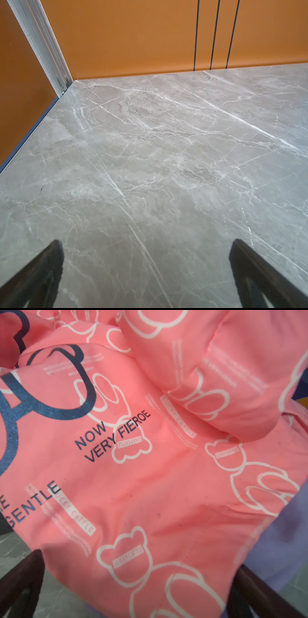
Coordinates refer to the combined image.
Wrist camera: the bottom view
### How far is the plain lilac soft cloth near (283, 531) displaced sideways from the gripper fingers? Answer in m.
Right 0.107 meters

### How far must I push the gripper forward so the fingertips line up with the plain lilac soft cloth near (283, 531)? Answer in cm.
2.2 centimeters

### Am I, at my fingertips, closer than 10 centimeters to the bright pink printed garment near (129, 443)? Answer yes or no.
Yes

